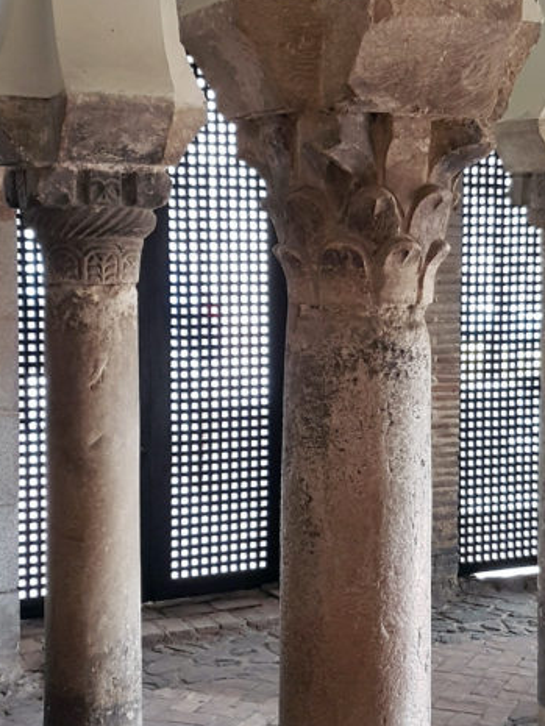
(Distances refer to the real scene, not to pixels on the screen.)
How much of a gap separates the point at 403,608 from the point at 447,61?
1.42m

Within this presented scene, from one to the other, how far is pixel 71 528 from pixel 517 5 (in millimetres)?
3424

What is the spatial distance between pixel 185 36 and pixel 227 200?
6.08 m

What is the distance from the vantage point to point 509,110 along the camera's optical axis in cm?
693

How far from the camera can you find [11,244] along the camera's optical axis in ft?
26.9

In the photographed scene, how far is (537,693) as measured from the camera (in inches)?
289

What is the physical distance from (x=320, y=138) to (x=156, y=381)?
6.23 meters

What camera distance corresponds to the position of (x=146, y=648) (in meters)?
8.95

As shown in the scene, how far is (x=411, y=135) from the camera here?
338 centimetres

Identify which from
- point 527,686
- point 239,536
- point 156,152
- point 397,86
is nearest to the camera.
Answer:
point 397,86

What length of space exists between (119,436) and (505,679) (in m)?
3.58

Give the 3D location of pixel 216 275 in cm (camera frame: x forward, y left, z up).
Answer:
(964, 39, 62)

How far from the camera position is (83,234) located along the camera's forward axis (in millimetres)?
5689

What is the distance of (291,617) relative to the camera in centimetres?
362

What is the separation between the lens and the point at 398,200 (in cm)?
340

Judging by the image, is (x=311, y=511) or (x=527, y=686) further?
(x=527, y=686)

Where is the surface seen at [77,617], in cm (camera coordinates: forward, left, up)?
(593, 84, -110)

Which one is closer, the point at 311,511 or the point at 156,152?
the point at 311,511

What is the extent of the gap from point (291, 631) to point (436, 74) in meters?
1.50

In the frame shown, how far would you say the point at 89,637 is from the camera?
594 centimetres

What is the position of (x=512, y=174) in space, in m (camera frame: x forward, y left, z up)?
(6.93, -1.25, 0.98)

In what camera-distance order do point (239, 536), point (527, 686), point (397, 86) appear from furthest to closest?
point (239, 536) → point (527, 686) → point (397, 86)
